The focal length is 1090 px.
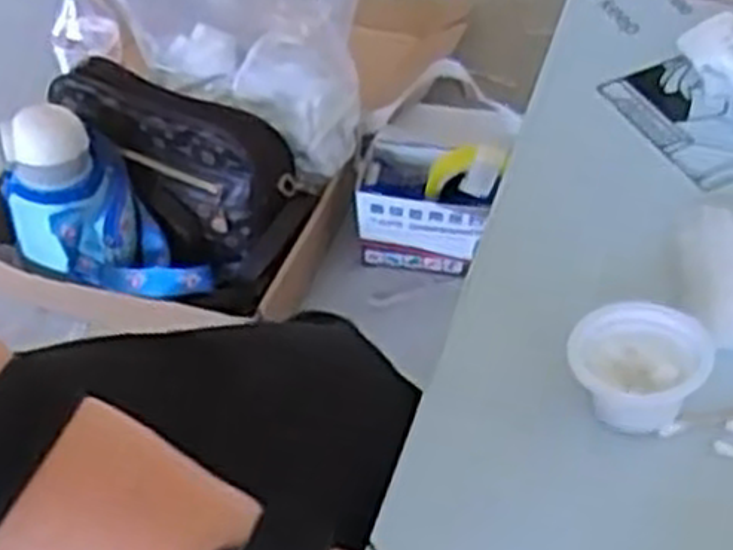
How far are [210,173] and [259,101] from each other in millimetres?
88

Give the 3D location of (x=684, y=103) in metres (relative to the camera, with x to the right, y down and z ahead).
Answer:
(0.164, -0.088, 0.557)

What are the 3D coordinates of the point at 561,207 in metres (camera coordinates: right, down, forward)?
(0.092, -0.032, 0.508)

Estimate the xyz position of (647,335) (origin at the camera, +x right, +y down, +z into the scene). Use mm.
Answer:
(111, 24, 422)

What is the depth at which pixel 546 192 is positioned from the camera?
1.699ft

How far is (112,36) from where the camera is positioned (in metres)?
1.162

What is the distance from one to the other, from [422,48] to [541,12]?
0.150 metres

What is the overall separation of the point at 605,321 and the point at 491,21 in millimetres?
944

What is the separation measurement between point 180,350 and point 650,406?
17.7cm

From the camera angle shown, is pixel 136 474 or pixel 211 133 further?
pixel 211 133

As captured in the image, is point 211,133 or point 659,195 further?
point 211,133

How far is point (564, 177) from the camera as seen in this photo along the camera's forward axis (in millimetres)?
525

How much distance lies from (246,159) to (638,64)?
0.498m

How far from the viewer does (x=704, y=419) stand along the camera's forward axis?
1.385 ft

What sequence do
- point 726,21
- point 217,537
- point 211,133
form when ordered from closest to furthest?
point 217,537 → point 726,21 → point 211,133

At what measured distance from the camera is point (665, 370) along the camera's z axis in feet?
1.337

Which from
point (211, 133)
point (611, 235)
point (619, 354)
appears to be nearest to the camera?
point (619, 354)

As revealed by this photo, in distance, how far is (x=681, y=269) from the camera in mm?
467

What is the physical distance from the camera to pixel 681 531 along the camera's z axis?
0.400m

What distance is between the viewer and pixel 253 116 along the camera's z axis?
1042 millimetres

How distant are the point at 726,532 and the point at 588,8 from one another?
0.339 meters

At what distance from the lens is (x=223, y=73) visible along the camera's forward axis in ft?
3.507
